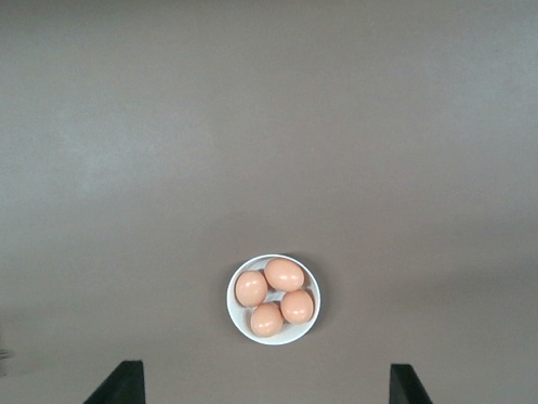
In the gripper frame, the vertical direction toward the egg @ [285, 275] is down.
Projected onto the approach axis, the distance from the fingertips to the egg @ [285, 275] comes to 359 millimeters.
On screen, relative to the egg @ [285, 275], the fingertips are lower.
